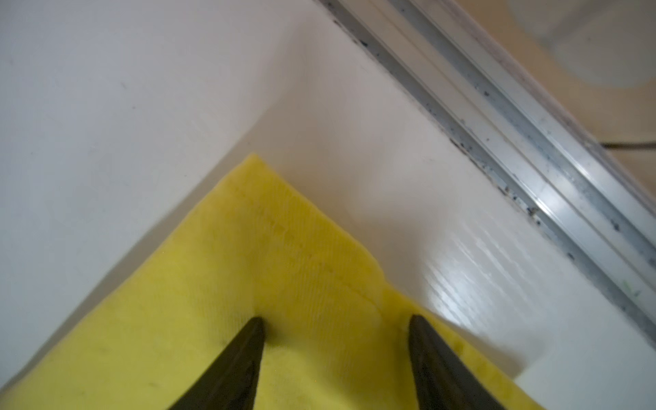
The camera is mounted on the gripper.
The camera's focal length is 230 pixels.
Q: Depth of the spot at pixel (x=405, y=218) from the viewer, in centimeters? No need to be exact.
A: 10
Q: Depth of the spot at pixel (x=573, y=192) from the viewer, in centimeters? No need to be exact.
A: 10
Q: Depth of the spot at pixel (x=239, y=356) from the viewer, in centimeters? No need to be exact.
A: 8
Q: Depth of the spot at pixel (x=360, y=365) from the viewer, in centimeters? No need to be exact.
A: 9
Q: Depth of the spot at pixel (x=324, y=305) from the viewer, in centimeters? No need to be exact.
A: 9
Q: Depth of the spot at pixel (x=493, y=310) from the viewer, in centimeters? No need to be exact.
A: 10
